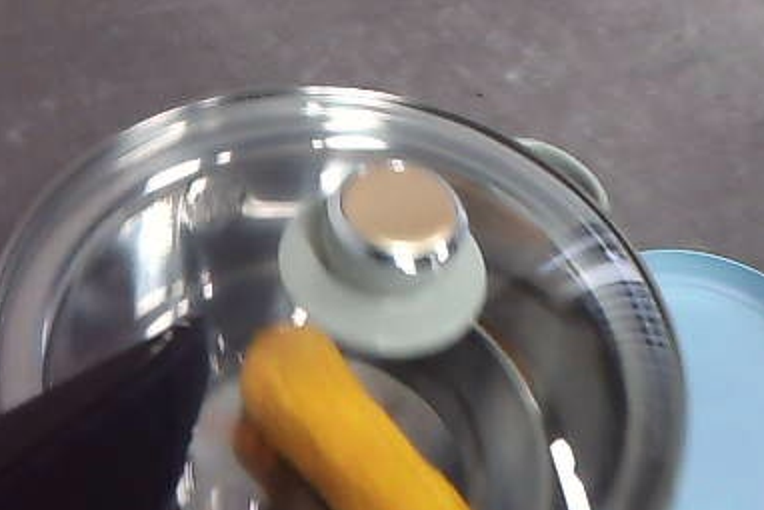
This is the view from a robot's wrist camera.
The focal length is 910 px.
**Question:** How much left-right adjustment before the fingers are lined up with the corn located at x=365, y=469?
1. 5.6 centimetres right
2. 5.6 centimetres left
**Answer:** 2

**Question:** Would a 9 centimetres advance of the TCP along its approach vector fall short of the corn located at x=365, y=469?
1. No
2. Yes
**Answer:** 2

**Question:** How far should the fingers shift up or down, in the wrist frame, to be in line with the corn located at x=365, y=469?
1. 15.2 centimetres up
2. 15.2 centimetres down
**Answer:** 2

